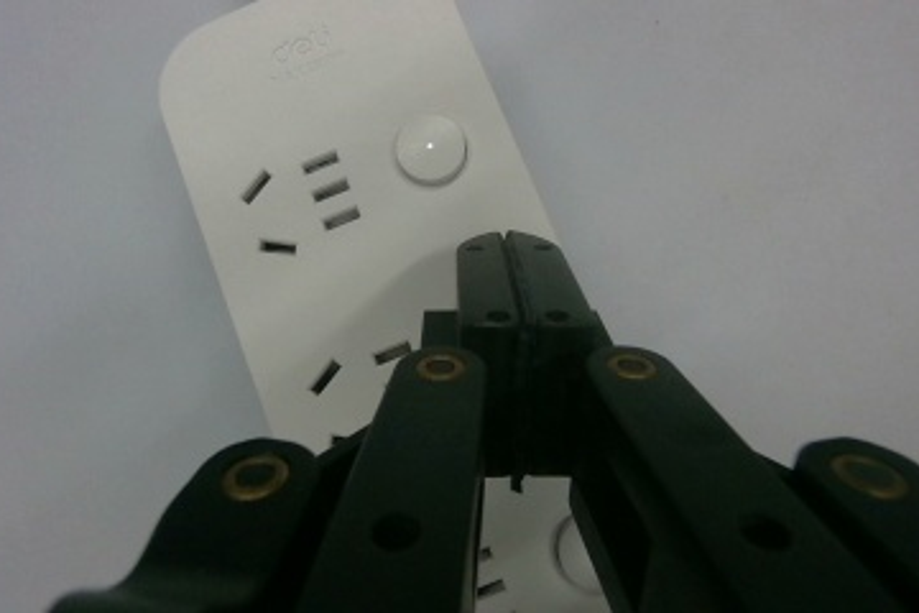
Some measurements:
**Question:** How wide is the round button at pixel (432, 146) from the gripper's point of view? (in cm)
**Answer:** 1.5 centimetres

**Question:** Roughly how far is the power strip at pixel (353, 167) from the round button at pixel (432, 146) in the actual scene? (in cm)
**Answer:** 1.7 centimetres

